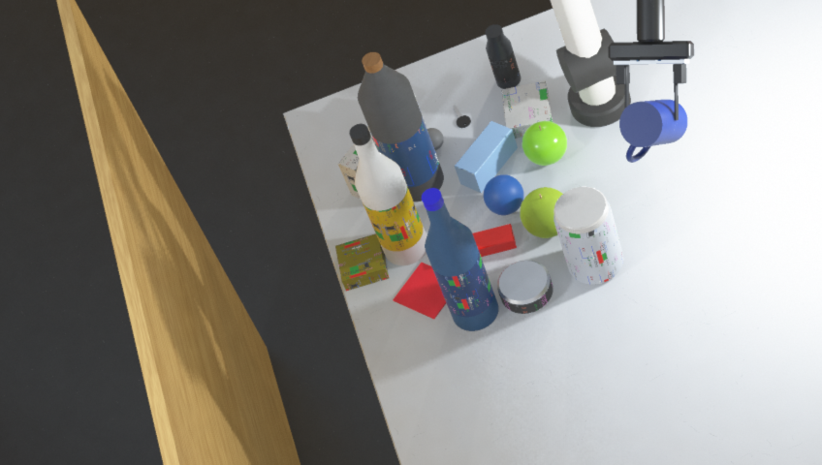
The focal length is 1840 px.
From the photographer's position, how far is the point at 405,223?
294.3 centimetres

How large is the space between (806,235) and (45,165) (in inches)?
79.90

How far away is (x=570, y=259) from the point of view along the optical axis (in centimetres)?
286.6

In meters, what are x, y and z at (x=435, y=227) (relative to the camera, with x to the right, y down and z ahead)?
(0.037, -0.008, 2.733)

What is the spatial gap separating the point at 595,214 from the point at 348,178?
489 mm

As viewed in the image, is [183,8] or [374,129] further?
[183,8]

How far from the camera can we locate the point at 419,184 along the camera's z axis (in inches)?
120.47

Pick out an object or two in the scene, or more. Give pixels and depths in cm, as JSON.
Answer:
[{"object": "bottle", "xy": [501, 58], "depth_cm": 313.6}, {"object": "can", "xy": [524, 287], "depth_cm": 289.0}]

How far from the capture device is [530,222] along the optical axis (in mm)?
2937

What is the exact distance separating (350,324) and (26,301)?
2.491ft

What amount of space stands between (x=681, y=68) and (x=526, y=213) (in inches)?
15.23

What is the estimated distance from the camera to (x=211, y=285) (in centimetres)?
331.5

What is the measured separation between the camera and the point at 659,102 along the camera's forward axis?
2712 mm

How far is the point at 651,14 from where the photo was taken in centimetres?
269.6

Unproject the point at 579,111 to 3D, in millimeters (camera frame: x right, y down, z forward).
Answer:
(281, -202, 3082)

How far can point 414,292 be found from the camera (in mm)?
2978

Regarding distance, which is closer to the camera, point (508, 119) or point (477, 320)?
point (477, 320)

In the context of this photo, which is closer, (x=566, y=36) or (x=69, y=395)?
(x=566, y=36)
